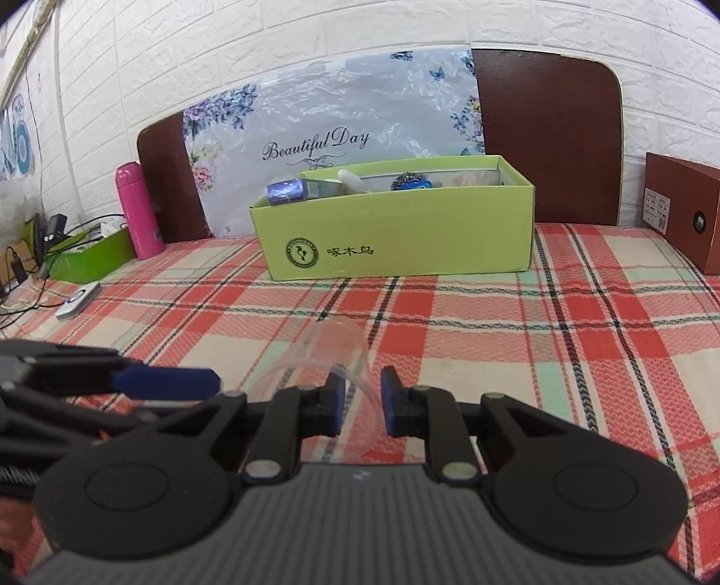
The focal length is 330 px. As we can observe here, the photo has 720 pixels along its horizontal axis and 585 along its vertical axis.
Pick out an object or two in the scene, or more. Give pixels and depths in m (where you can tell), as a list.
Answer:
- pink bottle [137,211]: 0.524 m
- clear plastic cup [324,360]
- brown headboard [548,134]: 0.354 m
- floral bag [333,131]: 0.432 m
- white remote [78,299]: 0.388 m
- small green box [90,258]: 0.472 m

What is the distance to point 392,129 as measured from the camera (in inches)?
16.15

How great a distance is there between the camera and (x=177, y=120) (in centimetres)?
48.0

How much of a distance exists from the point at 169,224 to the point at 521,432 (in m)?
0.710

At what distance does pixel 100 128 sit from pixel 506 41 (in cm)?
85.6

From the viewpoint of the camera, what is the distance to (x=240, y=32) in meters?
0.394

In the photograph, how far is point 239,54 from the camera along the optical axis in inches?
16.38

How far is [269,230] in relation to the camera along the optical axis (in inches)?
12.95

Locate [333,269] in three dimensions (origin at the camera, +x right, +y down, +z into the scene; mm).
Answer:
(-29, -24, 342)

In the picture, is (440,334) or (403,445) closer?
(403,445)

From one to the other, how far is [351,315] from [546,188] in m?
0.324

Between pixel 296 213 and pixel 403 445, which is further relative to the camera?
pixel 296 213

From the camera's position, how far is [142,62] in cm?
44.5

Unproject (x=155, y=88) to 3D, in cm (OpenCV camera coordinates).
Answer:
(-40.5, -40.2, 47.2)

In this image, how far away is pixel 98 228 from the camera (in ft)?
2.101

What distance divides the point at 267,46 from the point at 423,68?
24.9 centimetres

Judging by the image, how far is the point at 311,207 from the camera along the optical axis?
307mm

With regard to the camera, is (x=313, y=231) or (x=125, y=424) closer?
(x=125, y=424)
